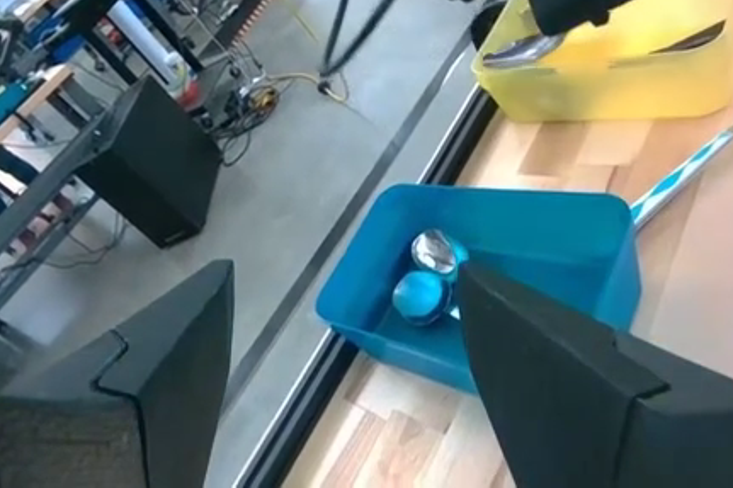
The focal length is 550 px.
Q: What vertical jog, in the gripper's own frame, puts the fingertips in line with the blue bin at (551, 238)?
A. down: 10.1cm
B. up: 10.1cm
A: A
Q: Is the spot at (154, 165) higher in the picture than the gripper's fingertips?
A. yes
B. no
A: A
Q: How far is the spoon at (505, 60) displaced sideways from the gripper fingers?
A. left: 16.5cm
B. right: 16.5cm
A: B
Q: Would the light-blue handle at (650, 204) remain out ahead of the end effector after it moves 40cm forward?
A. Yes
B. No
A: B
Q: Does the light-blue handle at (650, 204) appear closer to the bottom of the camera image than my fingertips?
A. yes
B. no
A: B
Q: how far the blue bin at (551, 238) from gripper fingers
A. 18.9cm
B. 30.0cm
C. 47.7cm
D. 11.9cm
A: B
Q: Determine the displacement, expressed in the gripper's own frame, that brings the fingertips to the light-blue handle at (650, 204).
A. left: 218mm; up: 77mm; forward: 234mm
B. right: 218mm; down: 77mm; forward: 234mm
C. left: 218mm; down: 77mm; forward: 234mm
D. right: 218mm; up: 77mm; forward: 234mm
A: B
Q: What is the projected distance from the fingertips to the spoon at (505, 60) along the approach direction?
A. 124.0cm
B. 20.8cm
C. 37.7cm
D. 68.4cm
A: C
